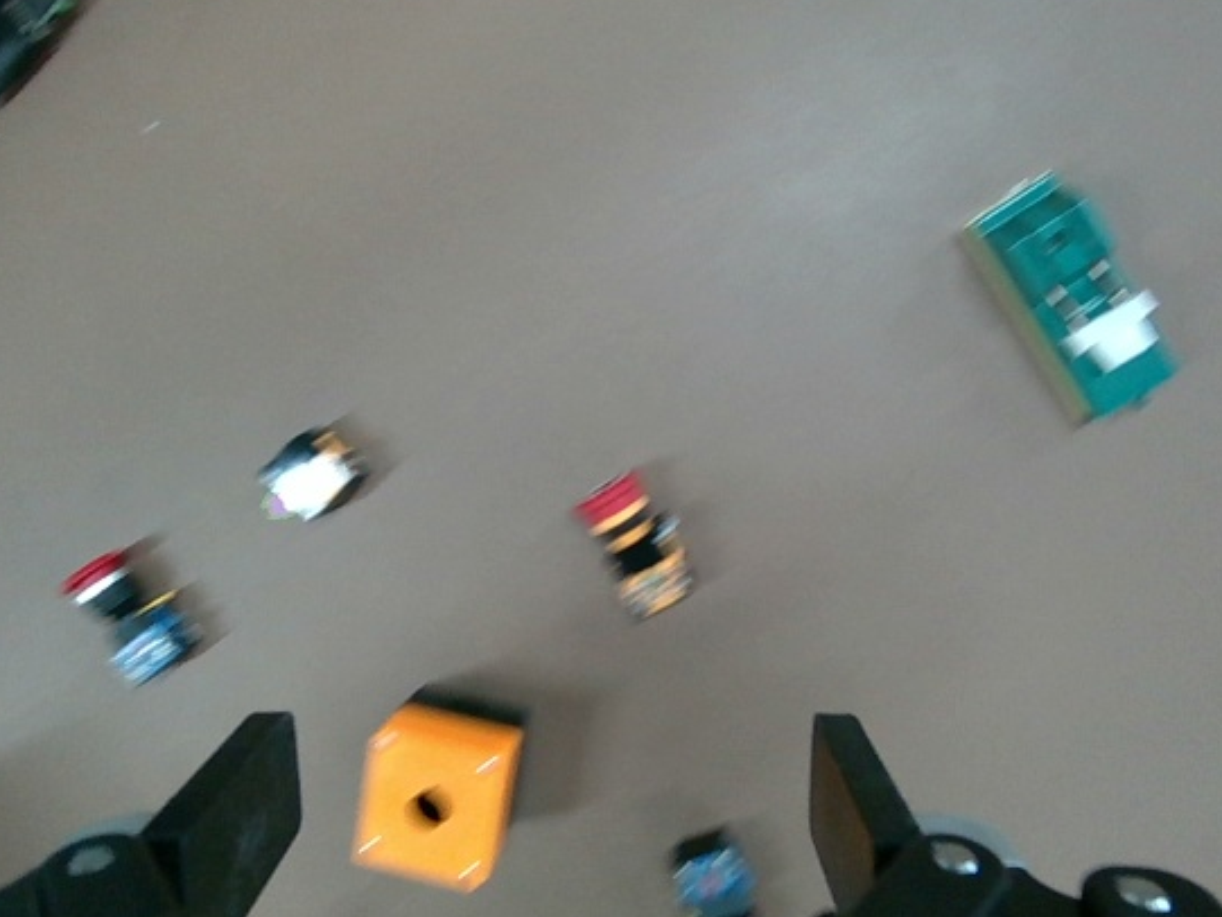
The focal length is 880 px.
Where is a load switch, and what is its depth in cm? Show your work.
Pixel: (1071, 299)
Edges: (1010, 195), (1140, 401)
Size in the image = sqrt((1140 - 1010)^2 + (401 - 195)^2) = 244 px
Physical size ≈ 12.1 cm
Depth = focal length * physical size / size in the image = 880 * 12.1 / 244 = 43.6 cm
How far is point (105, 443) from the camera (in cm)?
54.1
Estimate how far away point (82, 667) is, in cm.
56.1
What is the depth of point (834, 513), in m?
0.486
